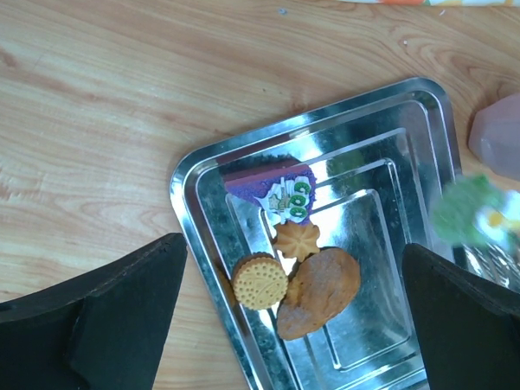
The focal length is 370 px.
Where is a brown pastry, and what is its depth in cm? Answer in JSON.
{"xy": [324, 283], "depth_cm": 32.9}
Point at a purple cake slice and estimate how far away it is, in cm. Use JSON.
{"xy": [276, 188], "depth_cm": 28.5}
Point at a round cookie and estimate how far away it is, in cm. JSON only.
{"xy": [261, 278], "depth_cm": 32.6}
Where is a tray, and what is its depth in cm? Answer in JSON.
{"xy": [373, 142], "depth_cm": 33.6}
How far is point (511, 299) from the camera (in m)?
0.089
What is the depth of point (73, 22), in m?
0.259
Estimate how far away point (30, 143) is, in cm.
26.8
